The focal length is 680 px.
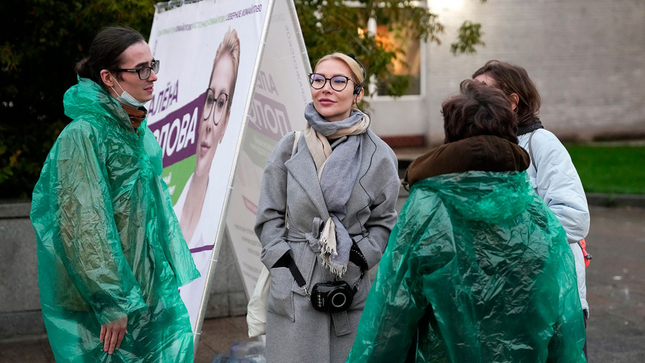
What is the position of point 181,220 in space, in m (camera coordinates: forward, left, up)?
(3.78, 0.78, -0.22)

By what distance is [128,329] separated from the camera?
257cm

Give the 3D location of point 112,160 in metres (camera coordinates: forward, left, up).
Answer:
(2.57, 0.79, 0.08)

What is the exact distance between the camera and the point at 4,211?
196 inches

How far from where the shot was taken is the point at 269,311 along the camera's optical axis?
2.96 m

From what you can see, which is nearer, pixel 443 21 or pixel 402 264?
pixel 402 264

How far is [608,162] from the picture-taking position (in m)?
13.9

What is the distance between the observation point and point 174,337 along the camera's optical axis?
2.72 m

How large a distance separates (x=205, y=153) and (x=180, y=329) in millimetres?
1190

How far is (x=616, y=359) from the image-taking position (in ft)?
14.9

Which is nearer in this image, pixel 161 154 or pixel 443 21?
pixel 161 154

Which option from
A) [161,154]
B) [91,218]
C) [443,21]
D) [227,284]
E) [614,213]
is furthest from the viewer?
[443,21]

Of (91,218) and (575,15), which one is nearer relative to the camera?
(91,218)

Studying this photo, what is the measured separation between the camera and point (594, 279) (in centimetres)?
667

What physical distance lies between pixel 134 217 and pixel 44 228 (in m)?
0.32

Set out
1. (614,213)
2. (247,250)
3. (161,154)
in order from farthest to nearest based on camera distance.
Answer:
(614,213) > (247,250) > (161,154)

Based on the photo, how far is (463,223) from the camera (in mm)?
2041

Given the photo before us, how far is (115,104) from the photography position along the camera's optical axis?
8.64ft

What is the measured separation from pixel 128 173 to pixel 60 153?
0.87 ft

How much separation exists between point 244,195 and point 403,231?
2283mm

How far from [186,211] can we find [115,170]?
1.18 metres

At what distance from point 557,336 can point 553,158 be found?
90 centimetres

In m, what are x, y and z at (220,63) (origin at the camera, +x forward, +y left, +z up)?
(3.72, 0.56, 0.64)
